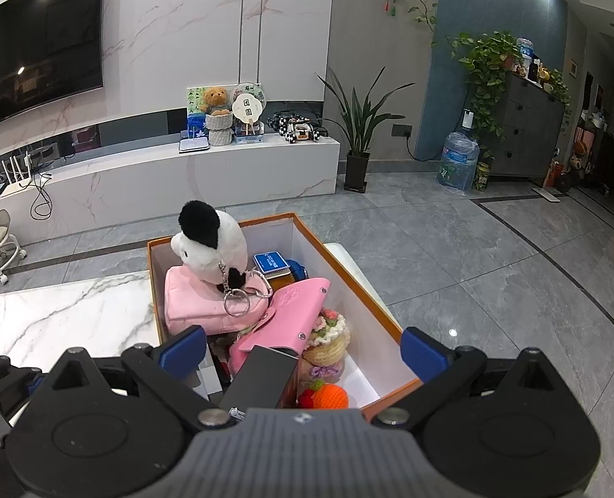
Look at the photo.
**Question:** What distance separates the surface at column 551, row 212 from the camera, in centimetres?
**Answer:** 191.6 cm

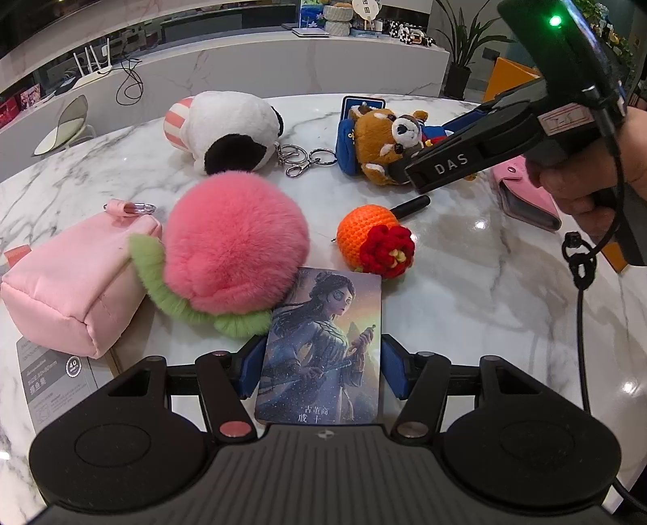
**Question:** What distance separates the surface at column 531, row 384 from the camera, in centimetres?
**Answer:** 7.0 cm

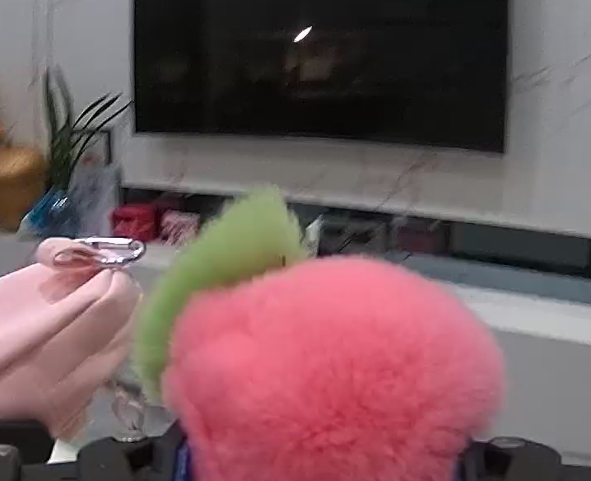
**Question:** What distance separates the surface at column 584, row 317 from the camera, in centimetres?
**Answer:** 144.1 cm

